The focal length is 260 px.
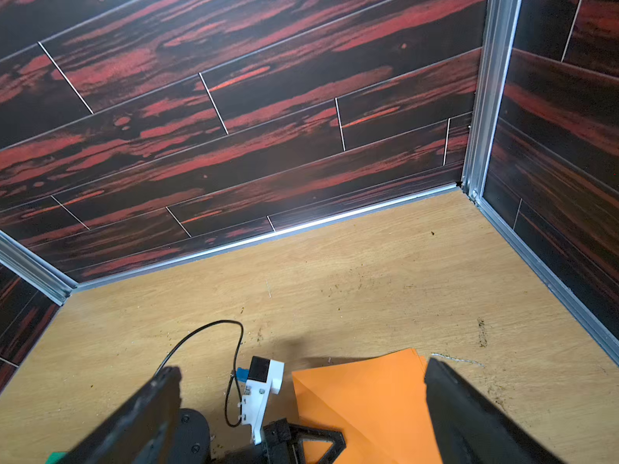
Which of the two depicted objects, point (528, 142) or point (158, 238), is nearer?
point (528, 142)

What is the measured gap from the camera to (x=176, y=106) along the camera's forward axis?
1.606 feet

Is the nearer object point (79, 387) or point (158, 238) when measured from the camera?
point (79, 387)

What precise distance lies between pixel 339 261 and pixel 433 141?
0.324 meters

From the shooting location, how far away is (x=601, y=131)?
0.350 metres

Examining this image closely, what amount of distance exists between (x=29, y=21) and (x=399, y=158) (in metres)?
0.707

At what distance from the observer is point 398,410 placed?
0.360 m

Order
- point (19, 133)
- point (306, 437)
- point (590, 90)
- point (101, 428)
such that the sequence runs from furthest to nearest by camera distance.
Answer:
point (19, 133)
point (590, 90)
point (306, 437)
point (101, 428)

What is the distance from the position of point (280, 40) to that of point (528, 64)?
0.408 metres

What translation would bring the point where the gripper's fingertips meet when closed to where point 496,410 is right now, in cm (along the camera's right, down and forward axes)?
(5.5, -0.5, -2.2)

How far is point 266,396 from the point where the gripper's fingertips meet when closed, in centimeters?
24.5

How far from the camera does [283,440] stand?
0.267m

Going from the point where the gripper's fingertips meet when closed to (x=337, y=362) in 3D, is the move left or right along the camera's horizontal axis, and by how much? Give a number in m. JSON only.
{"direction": "right", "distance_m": 0.049}

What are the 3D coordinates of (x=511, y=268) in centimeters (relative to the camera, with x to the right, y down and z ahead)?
(34.1, 5.7, 45.8)

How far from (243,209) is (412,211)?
0.411 m

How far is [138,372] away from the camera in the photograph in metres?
0.501

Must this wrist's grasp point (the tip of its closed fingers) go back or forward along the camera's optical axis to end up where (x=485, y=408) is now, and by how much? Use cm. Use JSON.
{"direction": "back", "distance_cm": 2.3}

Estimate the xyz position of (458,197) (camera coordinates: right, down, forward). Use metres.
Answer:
(0.335, -0.074, 0.604)

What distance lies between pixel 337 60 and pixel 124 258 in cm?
74.6

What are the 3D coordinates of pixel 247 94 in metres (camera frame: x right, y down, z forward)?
(-0.120, -0.249, 0.494)

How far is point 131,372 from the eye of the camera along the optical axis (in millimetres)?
504

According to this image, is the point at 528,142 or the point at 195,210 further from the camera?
the point at 195,210

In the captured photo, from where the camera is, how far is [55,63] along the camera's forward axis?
1.397 feet

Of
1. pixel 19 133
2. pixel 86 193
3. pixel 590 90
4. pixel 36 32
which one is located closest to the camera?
pixel 590 90

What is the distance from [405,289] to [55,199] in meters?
0.813

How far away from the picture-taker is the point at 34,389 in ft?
1.756

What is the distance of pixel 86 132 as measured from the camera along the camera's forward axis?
0.502m
